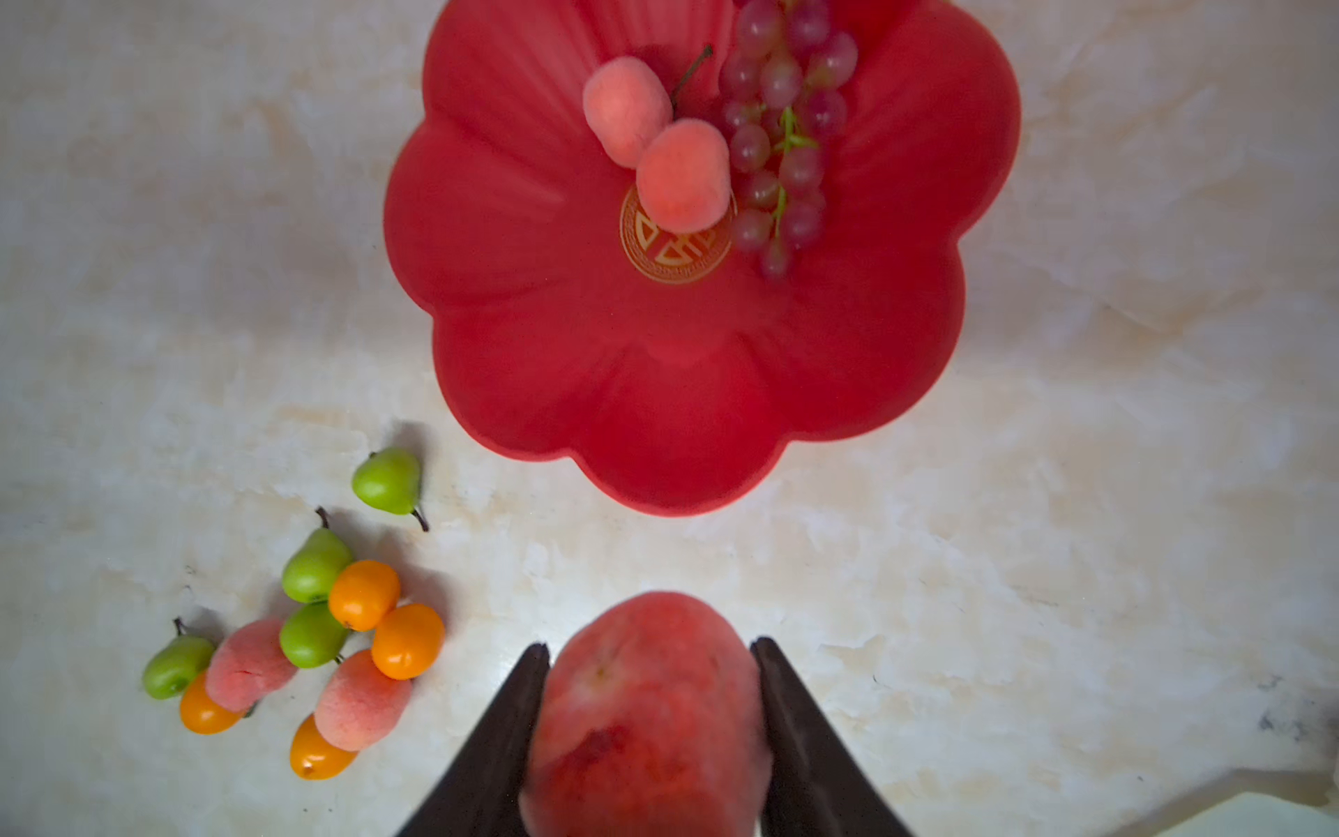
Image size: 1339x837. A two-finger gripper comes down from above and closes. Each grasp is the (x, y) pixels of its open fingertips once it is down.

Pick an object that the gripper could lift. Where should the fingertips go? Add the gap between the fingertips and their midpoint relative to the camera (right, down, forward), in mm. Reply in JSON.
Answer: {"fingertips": [[400, 424], [411, 536]], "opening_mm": 58, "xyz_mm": [-136, 42, 259]}

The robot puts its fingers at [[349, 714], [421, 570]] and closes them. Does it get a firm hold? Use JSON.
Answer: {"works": true}

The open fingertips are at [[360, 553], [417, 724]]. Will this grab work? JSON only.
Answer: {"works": false, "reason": "blocked"}

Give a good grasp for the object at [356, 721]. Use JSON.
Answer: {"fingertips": [[356, 635], [437, 697]]}

